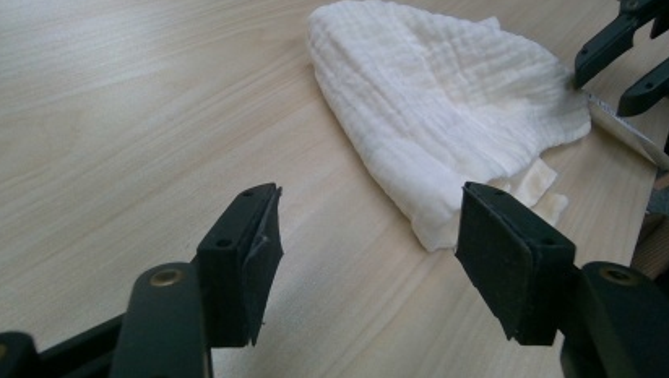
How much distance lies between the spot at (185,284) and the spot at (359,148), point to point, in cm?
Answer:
13.6 centimeters.
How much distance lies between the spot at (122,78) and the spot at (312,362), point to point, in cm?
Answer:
17.5 centimeters.
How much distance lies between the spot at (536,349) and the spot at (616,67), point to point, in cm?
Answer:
29.1 centimeters.
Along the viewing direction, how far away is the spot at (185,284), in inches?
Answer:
2.6 inches.
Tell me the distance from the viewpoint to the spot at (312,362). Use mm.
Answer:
135 millimeters.
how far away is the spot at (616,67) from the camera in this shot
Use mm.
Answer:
313 millimeters.
